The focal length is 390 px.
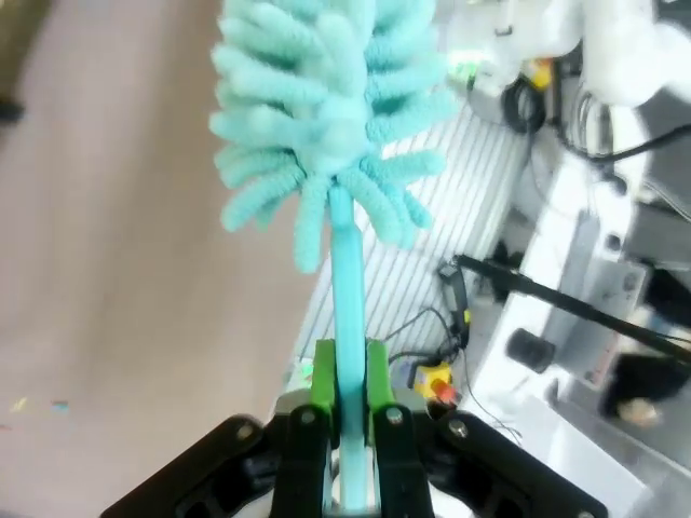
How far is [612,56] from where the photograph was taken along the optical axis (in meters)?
0.38

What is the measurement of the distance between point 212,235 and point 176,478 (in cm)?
36.9

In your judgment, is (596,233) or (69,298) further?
(596,233)

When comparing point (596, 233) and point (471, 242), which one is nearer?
point (471, 242)

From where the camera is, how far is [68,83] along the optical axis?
0.953 feet

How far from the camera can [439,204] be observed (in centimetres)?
76.4

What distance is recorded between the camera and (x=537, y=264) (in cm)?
82.9

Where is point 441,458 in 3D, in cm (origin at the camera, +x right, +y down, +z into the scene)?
(2.7, 5.4, 9.9)

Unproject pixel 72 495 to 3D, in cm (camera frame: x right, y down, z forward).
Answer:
(-40.5, 34.2, 40.4)

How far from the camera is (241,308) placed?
18.42 inches

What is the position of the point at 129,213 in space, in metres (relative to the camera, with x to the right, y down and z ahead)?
(-0.229, -0.055, 0.368)

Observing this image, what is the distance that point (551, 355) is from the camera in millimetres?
803

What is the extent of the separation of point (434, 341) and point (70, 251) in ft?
2.44

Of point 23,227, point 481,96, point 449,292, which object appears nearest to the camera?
point 23,227

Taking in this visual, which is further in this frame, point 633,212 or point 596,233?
point 633,212

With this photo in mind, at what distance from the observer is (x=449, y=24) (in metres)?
0.59

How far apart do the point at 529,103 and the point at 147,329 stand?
0.86 meters

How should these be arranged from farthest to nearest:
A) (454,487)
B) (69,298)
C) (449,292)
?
(449,292) → (69,298) → (454,487)

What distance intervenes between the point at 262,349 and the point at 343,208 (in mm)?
420

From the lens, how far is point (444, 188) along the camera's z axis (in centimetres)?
75.7

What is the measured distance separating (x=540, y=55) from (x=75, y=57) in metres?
0.64

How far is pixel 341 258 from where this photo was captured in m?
0.12

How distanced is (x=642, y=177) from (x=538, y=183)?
2.064 ft
